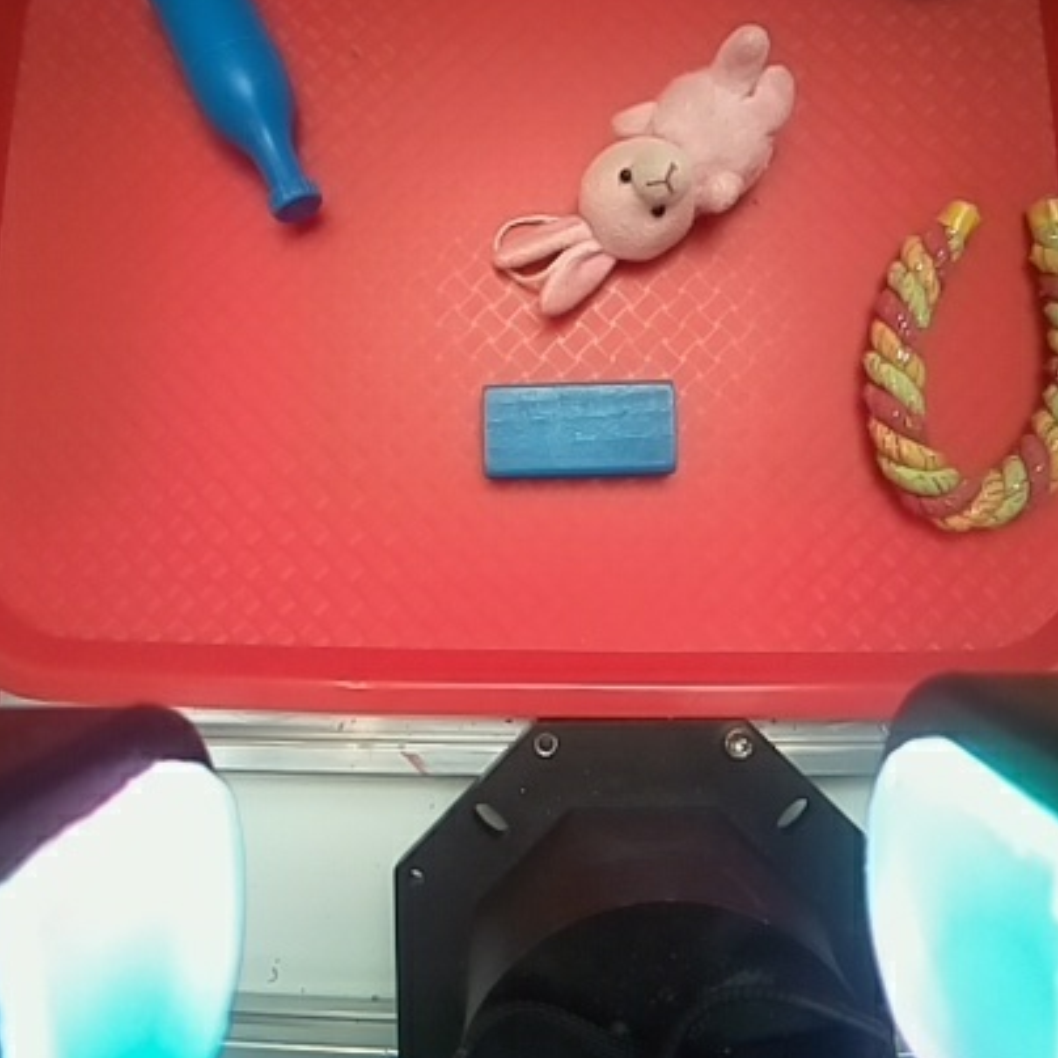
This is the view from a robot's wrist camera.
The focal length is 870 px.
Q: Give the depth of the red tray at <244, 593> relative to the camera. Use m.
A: Approx. 0.297 m
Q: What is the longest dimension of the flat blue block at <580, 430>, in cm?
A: Approx. 6.4 cm
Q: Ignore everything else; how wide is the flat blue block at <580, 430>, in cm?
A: Approx. 3.1 cm
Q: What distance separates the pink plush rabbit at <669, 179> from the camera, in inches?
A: Approx. 10.9 in
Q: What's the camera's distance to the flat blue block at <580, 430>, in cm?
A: Approx. 29.0 cm
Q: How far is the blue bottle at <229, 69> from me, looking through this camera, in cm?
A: Approx. 29.3 cm
